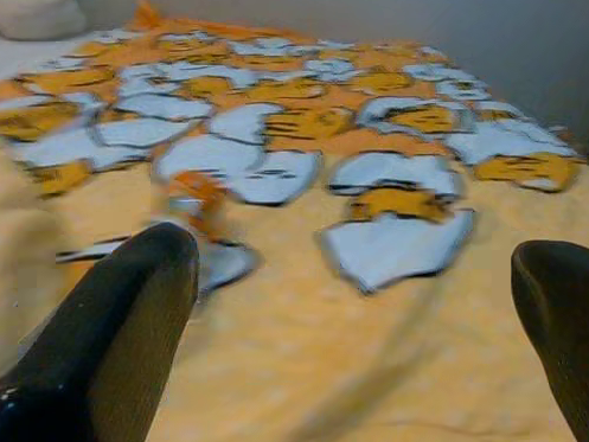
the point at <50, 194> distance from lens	47.4 cm.
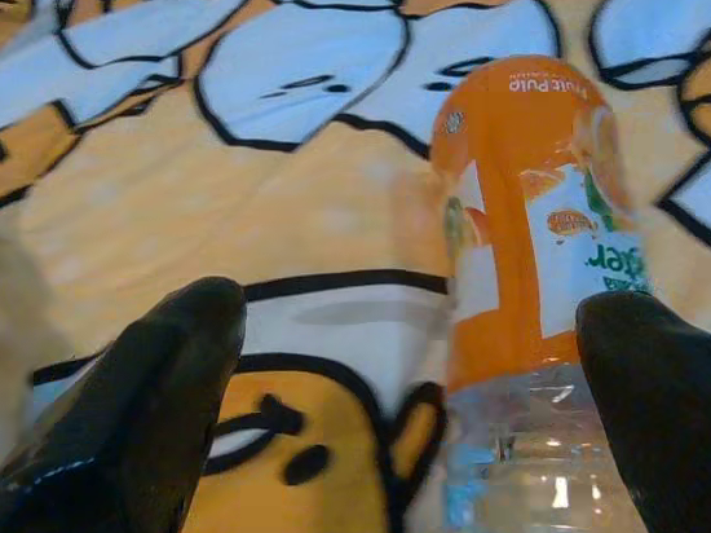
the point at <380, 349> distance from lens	15.5 cm.
